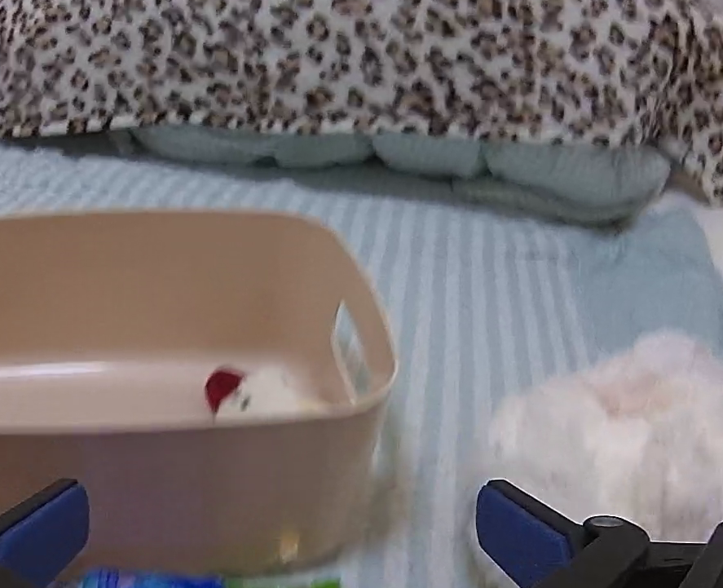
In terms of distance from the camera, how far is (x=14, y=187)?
61.5cm

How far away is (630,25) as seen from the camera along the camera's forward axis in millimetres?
599

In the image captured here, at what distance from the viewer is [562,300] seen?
0.582 metres

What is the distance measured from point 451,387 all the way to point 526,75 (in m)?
0.387

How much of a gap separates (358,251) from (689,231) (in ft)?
1.311

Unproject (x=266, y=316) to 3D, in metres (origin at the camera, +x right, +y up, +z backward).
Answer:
(-0.065, -0.016, -0.417)

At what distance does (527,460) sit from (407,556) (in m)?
0.097

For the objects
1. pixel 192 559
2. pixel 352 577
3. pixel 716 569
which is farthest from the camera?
pixel 352 577

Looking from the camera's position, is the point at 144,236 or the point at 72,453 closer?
the point at 72,453

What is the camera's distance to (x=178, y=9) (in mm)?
625

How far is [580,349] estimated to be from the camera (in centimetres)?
51.8

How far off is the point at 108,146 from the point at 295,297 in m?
0.471

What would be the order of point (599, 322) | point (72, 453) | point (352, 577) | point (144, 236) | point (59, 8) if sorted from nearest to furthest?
point (72, 453), point (352, 577), point (144, 236), point (599, 322), point (59, 8)

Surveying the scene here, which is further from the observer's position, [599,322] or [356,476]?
[599,322]

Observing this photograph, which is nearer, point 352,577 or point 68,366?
point 352,577

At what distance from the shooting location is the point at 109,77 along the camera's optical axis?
2.174 ft

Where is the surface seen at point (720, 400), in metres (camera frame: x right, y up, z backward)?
(0.172, -0.046, -0.251)

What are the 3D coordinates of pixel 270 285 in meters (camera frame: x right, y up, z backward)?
(-0.061, 0.006, -0.408)

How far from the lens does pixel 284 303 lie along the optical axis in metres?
0.410

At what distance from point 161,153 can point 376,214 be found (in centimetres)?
28.9

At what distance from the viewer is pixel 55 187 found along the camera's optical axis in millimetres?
626

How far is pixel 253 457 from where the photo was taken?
22.8 centimetres

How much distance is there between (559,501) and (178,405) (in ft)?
0.822
